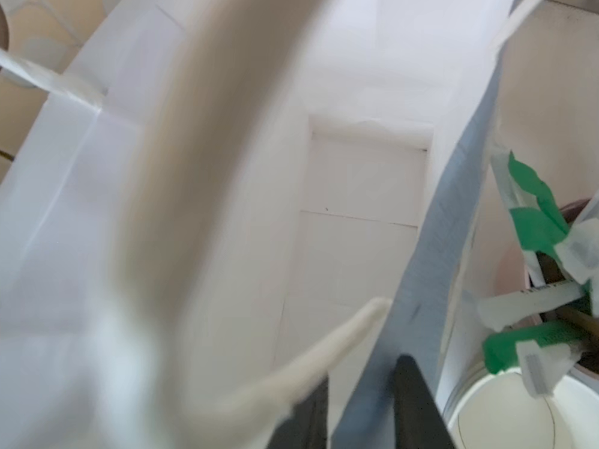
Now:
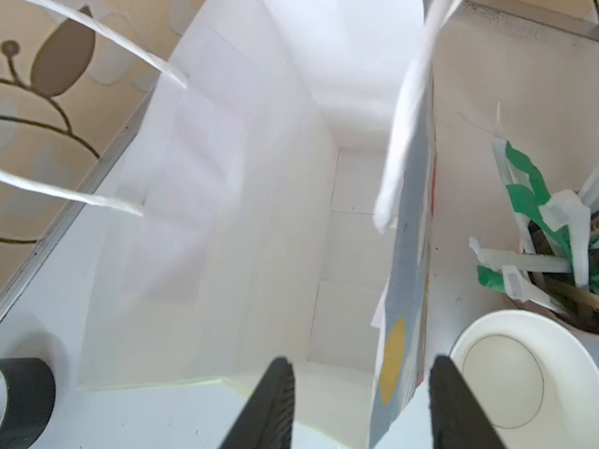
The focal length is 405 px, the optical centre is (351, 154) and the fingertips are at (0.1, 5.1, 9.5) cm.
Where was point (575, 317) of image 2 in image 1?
[589, 345]
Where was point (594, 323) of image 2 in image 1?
out of view
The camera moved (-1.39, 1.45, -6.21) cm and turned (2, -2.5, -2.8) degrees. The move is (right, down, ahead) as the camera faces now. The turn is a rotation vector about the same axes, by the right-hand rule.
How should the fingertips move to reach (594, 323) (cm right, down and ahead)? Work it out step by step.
Match in image 1: out of view, so can't triangulate
Depth by eye ~ 27.6 cm
Right of the camera ~ 16.6 cm
Down from the camera ~ 10.8 cm
From the fingertips = (right, down, depth) - fingertips = (16.6, 10.8, 27.6) - (0.1, 5.1, 9.5) = (16.5, 5.7, 18.1) cm
Between the fingers? no
